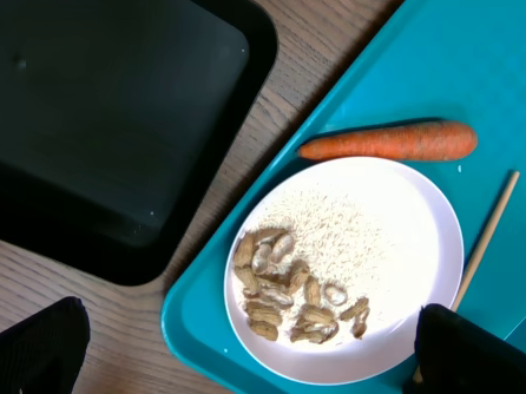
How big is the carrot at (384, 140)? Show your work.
True size ≈ 12.0 cm
Opposite edges: (311, 140), (477, 140)
Size in the image = 477 - 311 = 166 px
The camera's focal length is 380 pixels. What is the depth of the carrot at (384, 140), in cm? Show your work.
Distance from the camera = focal length * true size / size in the image = 380 * 12.0 / 166 = 27.5 cm
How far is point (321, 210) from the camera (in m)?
0.28
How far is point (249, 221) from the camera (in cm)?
26.5
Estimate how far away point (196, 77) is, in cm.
25.0
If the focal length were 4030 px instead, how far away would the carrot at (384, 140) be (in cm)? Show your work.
Distance from the camera = focal length * true size / size in the image = 4030 * 12.0 / 166 = 291.3 cm
